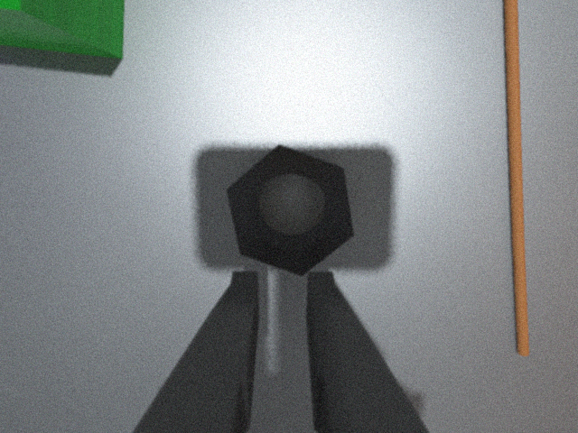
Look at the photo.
the nut @ 278,244 range from camera (mm): 130
pixel 424,414 depth estimate (mm): 159
pixel 405,300 camera distance (mm): 149
